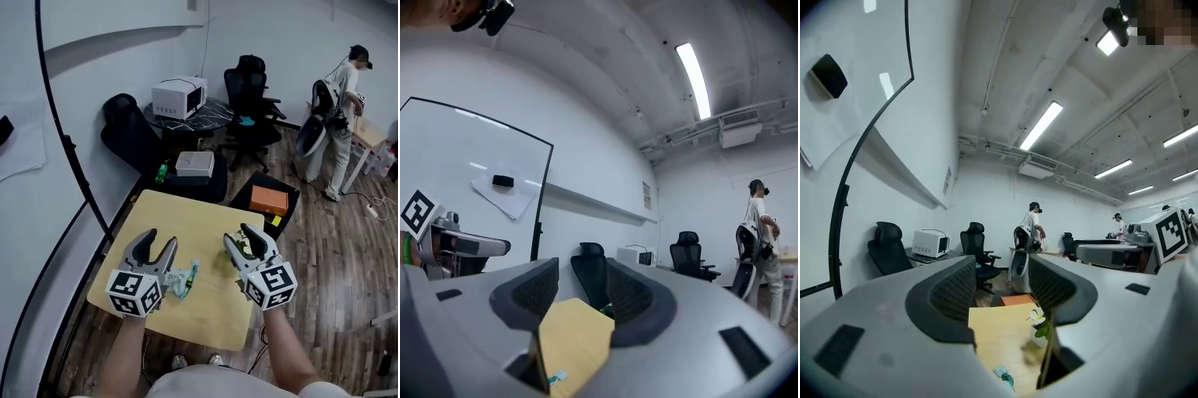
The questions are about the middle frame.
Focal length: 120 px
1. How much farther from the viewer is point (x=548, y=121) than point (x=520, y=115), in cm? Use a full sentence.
Subtracting the depth of point (x=520, y=115) from that of point (x=548, y=121) gives 21.4 centimetres.
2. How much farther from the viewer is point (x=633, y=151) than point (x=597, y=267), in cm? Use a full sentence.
Subtracting the depth of point (x=597, y=267) from that of point (x=633, y=151) gives 118.9 centimetres.
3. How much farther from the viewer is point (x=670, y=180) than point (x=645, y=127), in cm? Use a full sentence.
Subtracting the depth of point (x=645, y=127) from that of point (x=670, y=180) gives 68.5 centimetres.
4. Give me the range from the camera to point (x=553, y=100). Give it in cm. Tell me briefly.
Judging by eye, point (x=553, y=100) is 105.0 centimetres from the camera.
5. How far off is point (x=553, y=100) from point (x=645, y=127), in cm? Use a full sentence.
The vector from point (x=645, y=127) to point (x=553, y=100) has a length of 174.7 centimetres.
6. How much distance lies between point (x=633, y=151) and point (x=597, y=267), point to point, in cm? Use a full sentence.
The segment joining point (x=633, y=151) and point (x=597, y=267) has a length of 214.8 centimetres.
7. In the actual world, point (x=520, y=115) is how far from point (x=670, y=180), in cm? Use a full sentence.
The direct distance between point (x=520, y=115) and point (x=670, y=180) works out to 316.4 centimetres.
